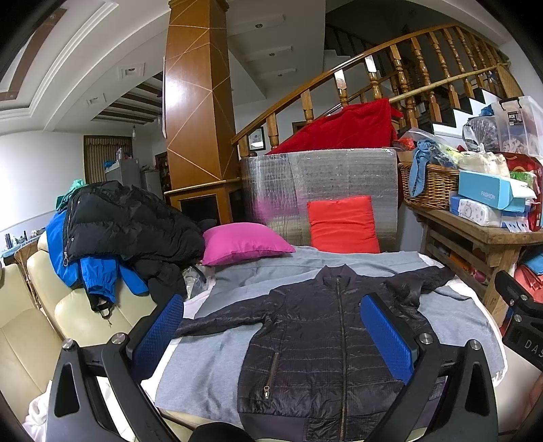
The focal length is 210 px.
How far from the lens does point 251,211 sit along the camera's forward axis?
56.40 inches

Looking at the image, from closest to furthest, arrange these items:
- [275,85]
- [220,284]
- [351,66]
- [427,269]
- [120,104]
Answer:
[427,269] < [220,284] < [351,66] < [120,104] < [275,85]

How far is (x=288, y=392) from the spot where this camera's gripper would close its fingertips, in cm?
38.3

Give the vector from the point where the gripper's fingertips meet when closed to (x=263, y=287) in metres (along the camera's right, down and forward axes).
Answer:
(-0.028, 0.189, 0.710)

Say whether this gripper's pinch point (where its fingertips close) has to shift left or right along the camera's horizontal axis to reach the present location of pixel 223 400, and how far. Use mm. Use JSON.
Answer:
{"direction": "left", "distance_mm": 110}

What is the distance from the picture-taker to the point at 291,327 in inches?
22.22

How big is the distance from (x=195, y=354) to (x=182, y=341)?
0.287ft

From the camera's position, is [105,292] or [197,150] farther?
[197,150]

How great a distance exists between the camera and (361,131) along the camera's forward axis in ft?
3.69

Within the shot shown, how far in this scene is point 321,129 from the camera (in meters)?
1.18

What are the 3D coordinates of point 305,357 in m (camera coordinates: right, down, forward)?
(0.088, 0.309, 0.445)

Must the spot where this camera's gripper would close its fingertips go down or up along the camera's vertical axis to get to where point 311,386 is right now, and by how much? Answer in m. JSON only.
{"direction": "down", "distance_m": 0.298}

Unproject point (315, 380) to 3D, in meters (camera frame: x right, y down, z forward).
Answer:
(0.101, 0.328, 0.370)

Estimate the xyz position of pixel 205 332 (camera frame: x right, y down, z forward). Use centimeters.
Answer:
(-20.2, 31.0, 57.8)

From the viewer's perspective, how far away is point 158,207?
847mm

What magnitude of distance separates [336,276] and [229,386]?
0.57 m

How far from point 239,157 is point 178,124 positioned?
0.53 meters

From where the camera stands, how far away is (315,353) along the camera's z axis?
0.45 m

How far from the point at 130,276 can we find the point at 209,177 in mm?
757

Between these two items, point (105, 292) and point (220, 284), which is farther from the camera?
point (220, 284)

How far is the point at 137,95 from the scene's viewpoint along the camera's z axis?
2778 millimetres

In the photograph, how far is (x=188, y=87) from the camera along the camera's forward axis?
103.8 centimetres

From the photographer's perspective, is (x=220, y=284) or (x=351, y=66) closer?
(x=220, y=284)

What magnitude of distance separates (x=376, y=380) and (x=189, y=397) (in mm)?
436

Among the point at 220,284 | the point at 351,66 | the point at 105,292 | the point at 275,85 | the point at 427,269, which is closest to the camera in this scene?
the point at 105,292

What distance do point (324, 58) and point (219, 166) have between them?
3.68m

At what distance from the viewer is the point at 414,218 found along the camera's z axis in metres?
1.20
